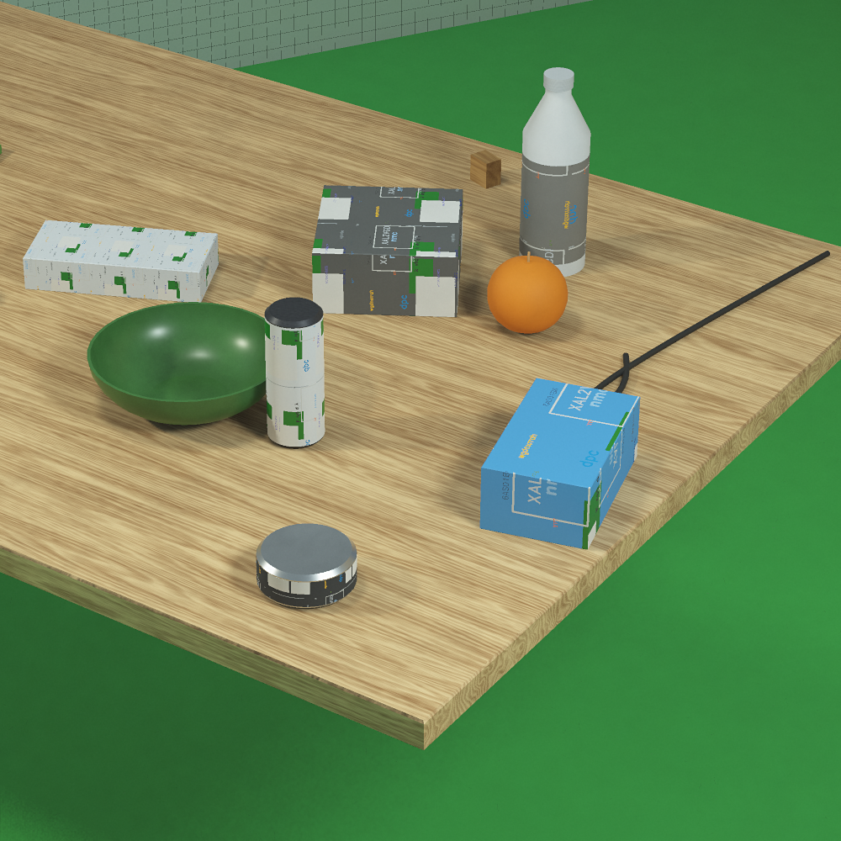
Is the camera more than 5 m away from the point at (313, 394)?

no

Is the camera more than 5.1 m away from the bowl located at (182, 362)?

no

Is the camera more than 6 m away from the point at (229, 361)?

no

Is the camera more than 6.6 m away from the box located at (388, 251)?

no

Is the camera more than 3 m away from the point at (306, 583)?

no

Is the camera more than 6 m away from the point at (45, 664)?

no

Is the point at (584, 545) farther from the camera than the point at (97, 71), or is it the other way around?

the point at (97, 71)

What's the z-distance of the point at (456, 248) from the camera?

2.68 m

